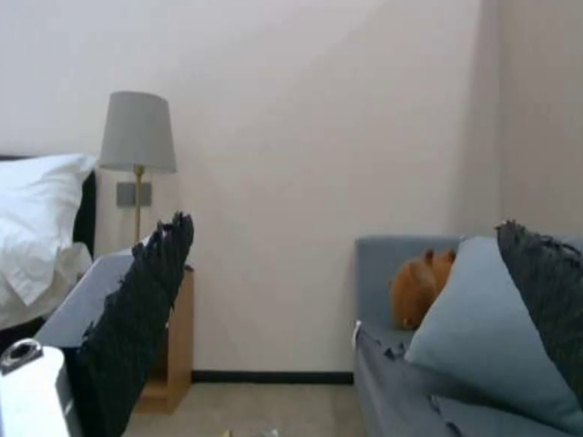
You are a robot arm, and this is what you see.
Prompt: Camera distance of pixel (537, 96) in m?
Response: That's 1.59 m.

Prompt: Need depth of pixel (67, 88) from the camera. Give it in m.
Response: Around 1.96 m.

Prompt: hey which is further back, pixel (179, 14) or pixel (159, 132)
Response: It would be pixel (179, 14).

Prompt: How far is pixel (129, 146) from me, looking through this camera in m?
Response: I'd say 1.60 m.

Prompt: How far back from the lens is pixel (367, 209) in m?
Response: I'd estimate 1.90 m.

